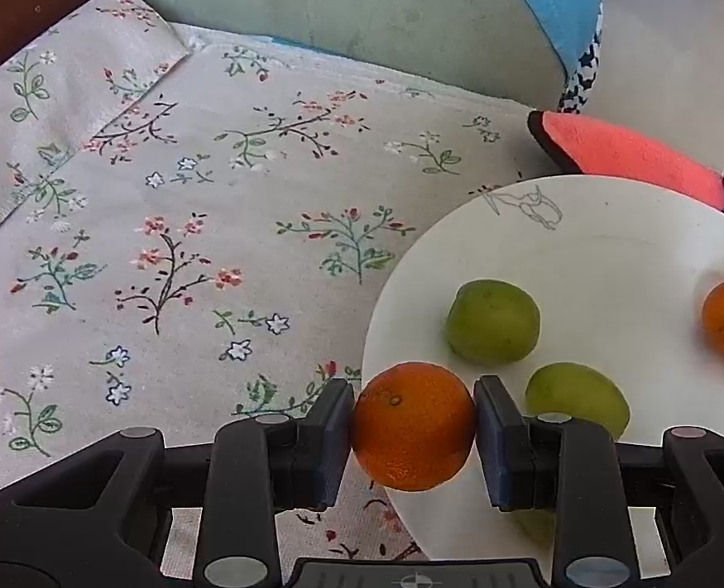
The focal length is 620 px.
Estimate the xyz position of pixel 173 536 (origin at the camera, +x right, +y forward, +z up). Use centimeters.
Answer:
(-6.0, 17.7, -7.6)

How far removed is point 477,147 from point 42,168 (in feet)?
0.74

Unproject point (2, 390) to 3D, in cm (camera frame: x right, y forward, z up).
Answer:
(-13.7, 20.5, -3.9)

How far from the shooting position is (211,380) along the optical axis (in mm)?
217

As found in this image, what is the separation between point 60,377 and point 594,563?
0.20m

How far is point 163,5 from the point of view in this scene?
36.5 centimetres

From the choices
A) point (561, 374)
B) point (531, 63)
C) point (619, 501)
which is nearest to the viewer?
point (619, 501)

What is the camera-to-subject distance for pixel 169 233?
0.849 feet

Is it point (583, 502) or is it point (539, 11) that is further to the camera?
point (539, 11)

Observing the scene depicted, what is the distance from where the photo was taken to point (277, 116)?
0.32m

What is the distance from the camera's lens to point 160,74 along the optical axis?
0.33m

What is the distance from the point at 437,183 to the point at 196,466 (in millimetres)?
223

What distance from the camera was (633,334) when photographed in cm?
23.1

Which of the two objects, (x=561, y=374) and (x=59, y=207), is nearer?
(x=561, y=374)

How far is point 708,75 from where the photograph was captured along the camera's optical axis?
3.348 ft

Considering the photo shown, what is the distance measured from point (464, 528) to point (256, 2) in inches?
12.52

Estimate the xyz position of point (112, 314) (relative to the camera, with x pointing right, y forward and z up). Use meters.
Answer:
(-0.098, 0.230, -0.009)

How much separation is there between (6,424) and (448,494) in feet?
0.52

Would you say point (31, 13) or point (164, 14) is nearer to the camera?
point (31, 13)

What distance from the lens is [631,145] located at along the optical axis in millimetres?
280

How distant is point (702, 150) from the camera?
86.6cm

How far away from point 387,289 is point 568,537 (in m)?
0.17

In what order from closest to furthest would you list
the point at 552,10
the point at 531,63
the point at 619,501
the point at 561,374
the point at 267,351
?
the point at 619,501 → the point at 561,374 → the point at 267,351 → the point at 552,10 → the point at 531,63
